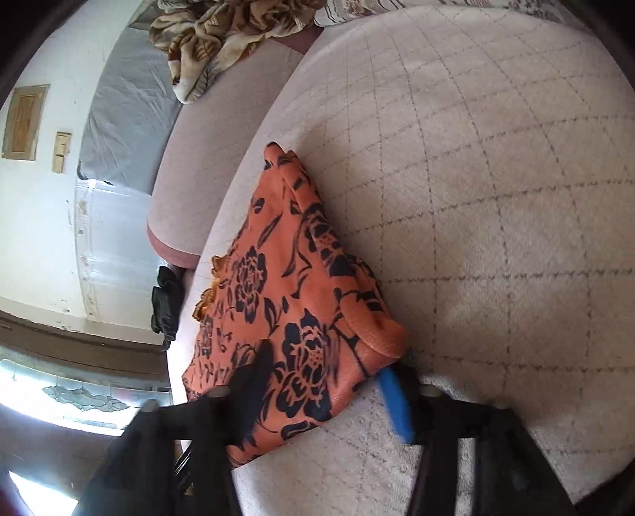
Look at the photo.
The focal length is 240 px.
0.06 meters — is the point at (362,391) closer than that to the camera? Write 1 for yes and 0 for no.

0

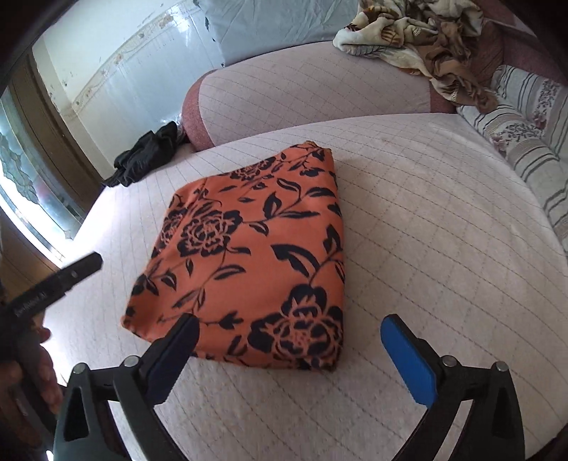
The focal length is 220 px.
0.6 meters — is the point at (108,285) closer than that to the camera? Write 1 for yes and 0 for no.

1

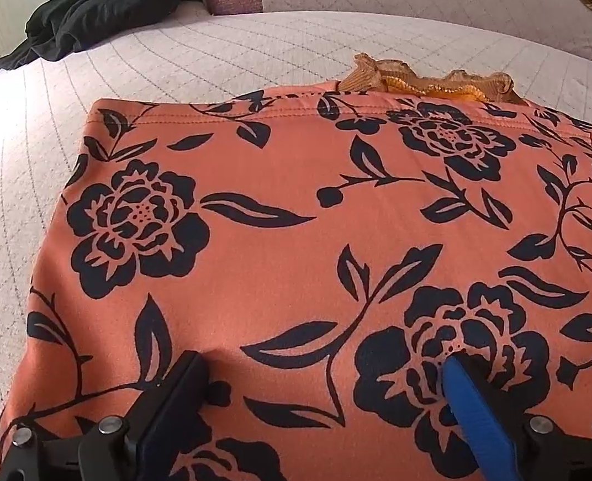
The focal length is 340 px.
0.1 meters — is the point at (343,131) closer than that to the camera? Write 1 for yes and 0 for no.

0

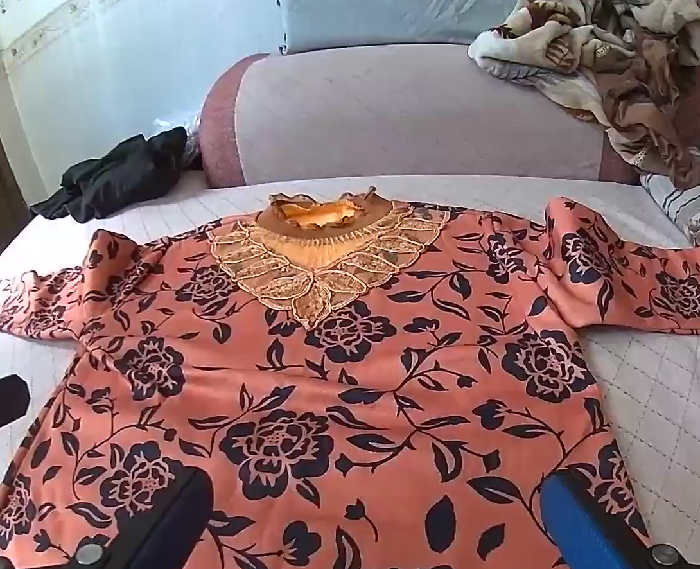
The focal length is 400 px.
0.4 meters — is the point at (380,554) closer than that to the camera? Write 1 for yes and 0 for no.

1

